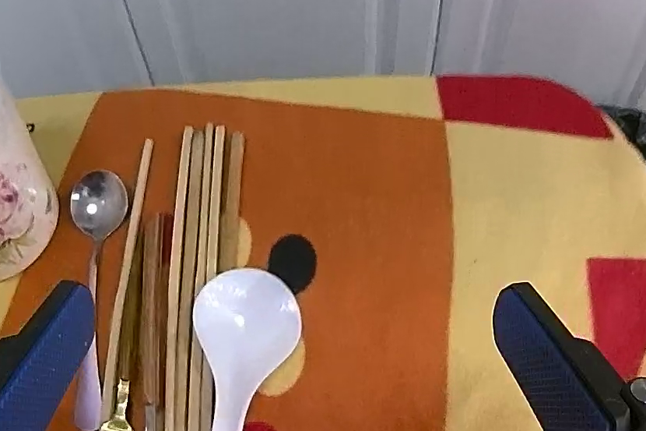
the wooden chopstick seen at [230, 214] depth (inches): 11.0
